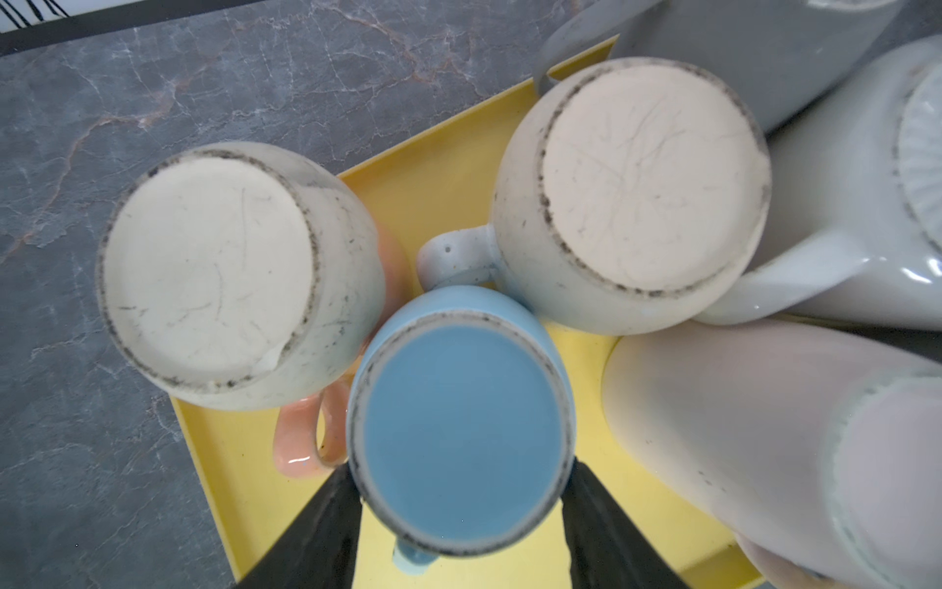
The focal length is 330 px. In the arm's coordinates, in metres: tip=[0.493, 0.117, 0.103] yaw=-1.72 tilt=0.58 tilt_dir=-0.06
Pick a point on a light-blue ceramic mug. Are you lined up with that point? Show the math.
Light-blue ceramic mug: at (459, 422)
Spot straight below the gripper: (456, 480)
Error right in the picture: about 0.001 m
Error up in the picture: about 0.018 m
Picture right, in the arm's axes = (cos(yaw), sin(yaw)) = (cos(-1.72), sin(-1.72)) = (-0.149, -0.989)
Picture up, in the arm's axes = (-sin(yaw), cos(yaw)) = (0.989, -0.149)
Move = error right * picture right + error up * picture up = 0.001 * (-0.149, -0.989) + 0.018 * (0.989, -0.149) = (0.018, -0.004) m
Goal = tip + move = (0.493, 0.117) + (0.018, -0.004) = (0.511, 0.113) m
Length of the move = sqrt(0.018^2 + (-0.004)^2) = 0.018 m
Lined up (within 0.02 m)? 0.018 < 0.02, so yes
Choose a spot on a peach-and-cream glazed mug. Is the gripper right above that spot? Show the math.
Peach-and-cream glazed mug: at (214, 270)
Spot straight below the gripper: (456, 480)
Error right in the picture: about -0.069 m
Error up in the picture: about 0.056 m
Picture right, in the arm's axes = (cos(yaw), sin(yaw)) = (cos(-1.72), sin(-1.72)) = (-0.149, -0.989)
Picture up, in the arm's axes = (-sin(yaw), cos(yaw)) = (0.989, -0.149)
Move = error right * picture right + error up * picture up = -0.069 * (-0.149, -0.989) + 0.056 * (0.989, -0.149) = (0.066, 0.060) m
Goal = tip + move = (0.493, 0.117) + (0.066, 0.060) = (0.559, 0.177) m
Length of the move = sqrt(0.066^2 + 0.060^2) = 0.089 m
Lined up (within 0.02 m)? 0.089 >= 0.02, so no
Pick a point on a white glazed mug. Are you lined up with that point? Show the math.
White glazed mug: at (841, 204)
Spot straight below the gripper: (456, 480)
Error right in the picture: about 0.123 m
Error up in the picture: about 0.076 m
Picture right, in the arm's axes = (cos(yaw), sin(yaw)) = (cos(-1.72), sin(-1.72)) = (-0.149, -0.989)
Picture up, in the arm's axes = (-sin(yaw), cos(yaw)) = (0.989, -0.149)
Move = error right * picture right + error up * picture up = 0.123 * (-0.149, -0.989) + 0.076 * (0.989, -0.149) = (0.057, -0.133) m
Goal = tip + move = (0.493, 0.117) + (0.057, -0.133) = (0.550, -0.016) m
Length of the move = sqrt(0.057^2 + (-0.133)^2) = 0.145 m
Lined up (within 0.02 m)? 0.145 >= 0.02, so no
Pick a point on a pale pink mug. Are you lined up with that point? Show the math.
Pale pink mug: at (739, 422)
Spot straight below the gripper: (456, 480)
Error right in the picture: about 0.087 m
Error up in the picture: about 0.013 m
Picture right, in the arm's axes = (cos(yaw), sin(yaw)) = (cos(-1.72), sin(-1.72)) = (-0.149, -0.989)
Picture up, in the arm's axes = (-sin(yaw), cos(yaw)) = (0.989, -0.149)
Move = error right * picture right + error up * picture up = 0.087 * (-0.149, -0.989) + 0.013 * (0.989, -0.149) = (0.000, -0.088) m
Goal = tip + move = (0.493, 0.117) + (0.000, -0.088) = (0.493, 0.029) m
Length of the move = sqrt(0.000^2 + (-0.088)^2) = 0.088 m
Lined up (within 0.02 m)? 0.088 >= 0.02, so no
